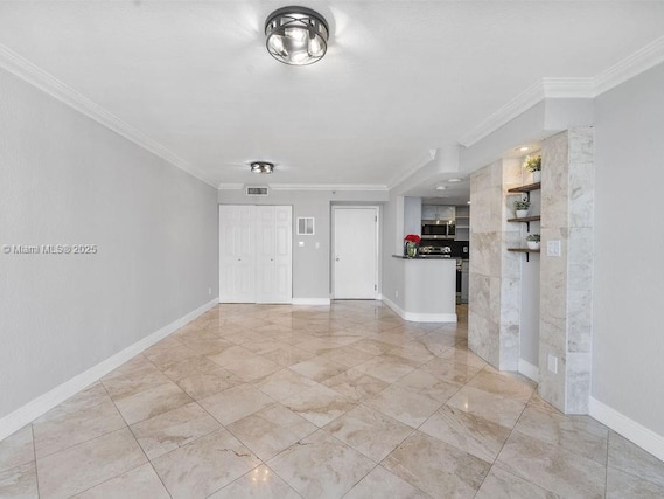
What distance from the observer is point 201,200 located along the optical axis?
201 inches

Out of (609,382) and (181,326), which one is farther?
(181,326)

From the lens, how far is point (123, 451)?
175 cm

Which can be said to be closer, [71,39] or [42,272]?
[71,39]

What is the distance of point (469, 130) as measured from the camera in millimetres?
3120

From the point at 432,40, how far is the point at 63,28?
2.10 metres

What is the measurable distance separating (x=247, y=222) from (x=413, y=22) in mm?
5116

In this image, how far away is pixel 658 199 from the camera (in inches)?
74.9

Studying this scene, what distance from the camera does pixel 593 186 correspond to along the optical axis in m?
2.28

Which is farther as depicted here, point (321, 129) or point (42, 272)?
point (321, 129)

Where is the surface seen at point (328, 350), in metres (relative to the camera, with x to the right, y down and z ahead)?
(-0.05, 1.23, 3.59)

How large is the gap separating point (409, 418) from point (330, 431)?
608 millimetres

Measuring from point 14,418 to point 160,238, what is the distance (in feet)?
7.44

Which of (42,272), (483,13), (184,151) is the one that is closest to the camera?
(483,13)

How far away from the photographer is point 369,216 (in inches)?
263

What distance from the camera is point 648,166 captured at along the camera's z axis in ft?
6.42

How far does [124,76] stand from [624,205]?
11.8 ft

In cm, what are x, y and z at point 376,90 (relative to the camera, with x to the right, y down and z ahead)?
(34, -123, 230)

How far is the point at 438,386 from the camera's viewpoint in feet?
8.99

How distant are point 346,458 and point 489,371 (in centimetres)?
203

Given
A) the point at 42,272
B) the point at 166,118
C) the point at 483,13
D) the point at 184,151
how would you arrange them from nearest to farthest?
the point at 483,13 → the point at 42,272 → the point at 166,118 → the point at 184,151

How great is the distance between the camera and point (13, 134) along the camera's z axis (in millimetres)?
1879

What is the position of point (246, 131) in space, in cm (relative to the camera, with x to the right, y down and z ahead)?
(-92, -126, 311)
